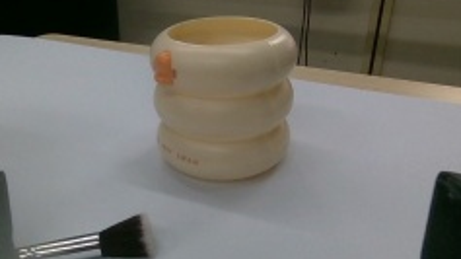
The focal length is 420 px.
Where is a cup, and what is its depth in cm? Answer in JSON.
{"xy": [222, 57], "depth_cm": 25.6}
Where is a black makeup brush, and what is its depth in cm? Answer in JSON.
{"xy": [123, 240], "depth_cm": 24.0}
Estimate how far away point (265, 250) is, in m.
0.244
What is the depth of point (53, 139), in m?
0.379
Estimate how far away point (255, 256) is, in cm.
24.0
